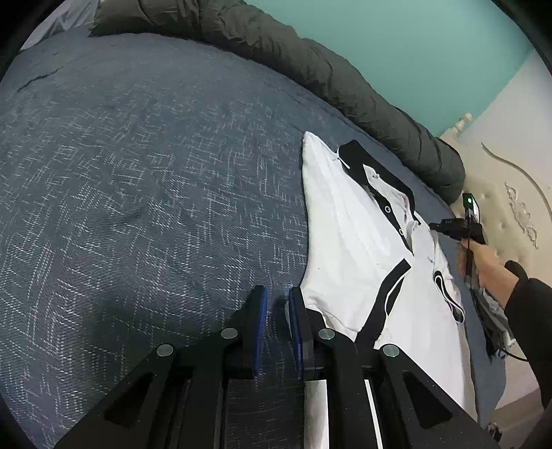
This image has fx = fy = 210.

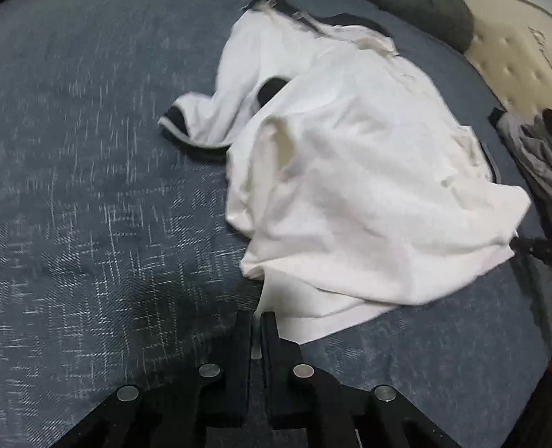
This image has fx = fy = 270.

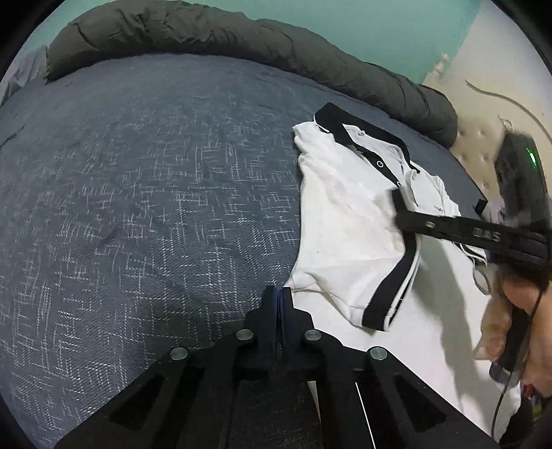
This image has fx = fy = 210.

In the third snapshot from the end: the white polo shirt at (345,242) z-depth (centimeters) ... 20.5
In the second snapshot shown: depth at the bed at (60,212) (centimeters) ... 11.5
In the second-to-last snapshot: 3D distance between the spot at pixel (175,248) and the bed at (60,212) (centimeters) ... 7.5
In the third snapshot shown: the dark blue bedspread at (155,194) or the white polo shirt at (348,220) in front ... dark blue bedspread
